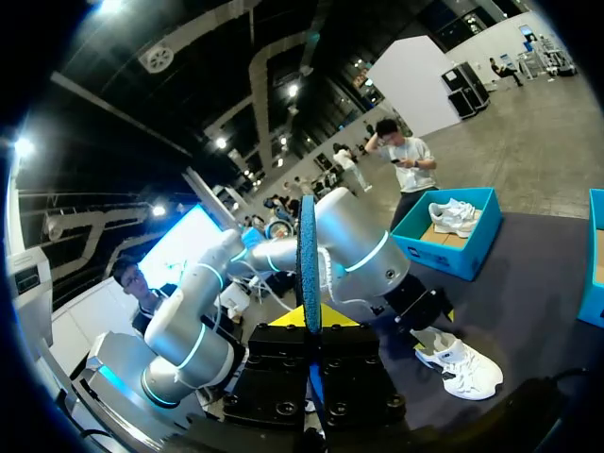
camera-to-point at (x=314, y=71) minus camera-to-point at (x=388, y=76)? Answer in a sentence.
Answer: Along the optical axis, the point at (x=314, y=71) is offset behind the point at (x=388, y=76) by 3.1 feet.
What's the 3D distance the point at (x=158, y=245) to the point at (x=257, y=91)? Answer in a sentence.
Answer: The estimated distance from the point at (x=257, y=91) to the point at (x=158, y=245) is 17.8 feet.
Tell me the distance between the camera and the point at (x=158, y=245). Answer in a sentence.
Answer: The z-distance from the camera to the point at (x=158, y=245) is 4.6 feet.
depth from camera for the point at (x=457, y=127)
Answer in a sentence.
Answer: The picture puts the point at (x=457, y=127) at a depth of 11.8 feet.
